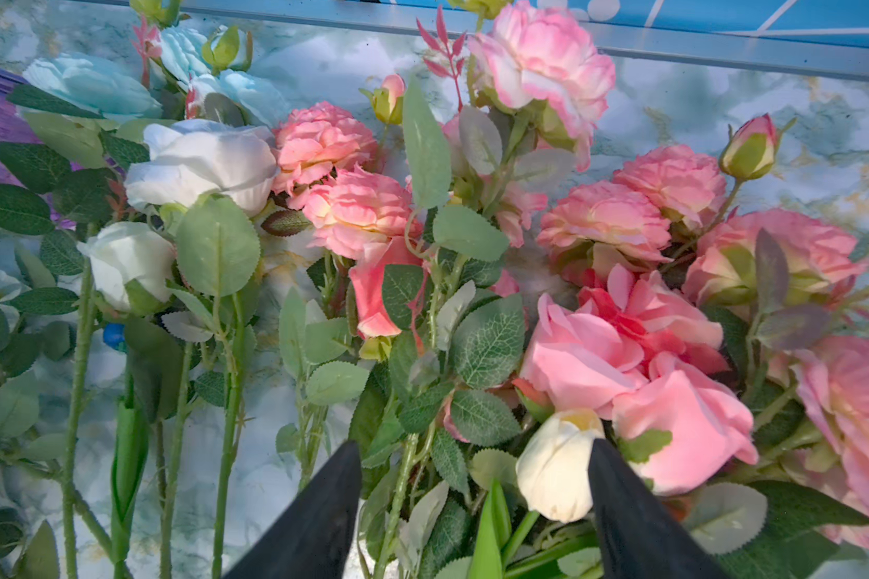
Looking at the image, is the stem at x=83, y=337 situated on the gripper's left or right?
left
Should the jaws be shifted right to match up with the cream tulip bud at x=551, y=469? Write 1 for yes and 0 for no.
1
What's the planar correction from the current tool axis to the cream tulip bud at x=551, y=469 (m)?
0.035 meters right, 0.048 meters down
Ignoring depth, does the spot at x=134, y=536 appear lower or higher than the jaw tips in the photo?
lower
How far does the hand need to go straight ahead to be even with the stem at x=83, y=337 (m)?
0.127 meters
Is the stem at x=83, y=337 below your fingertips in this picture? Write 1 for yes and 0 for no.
0
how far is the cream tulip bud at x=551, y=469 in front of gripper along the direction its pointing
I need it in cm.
3.0 centimeters
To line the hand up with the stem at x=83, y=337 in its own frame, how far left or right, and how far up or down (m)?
0.264 meters left, 0.063 meters down
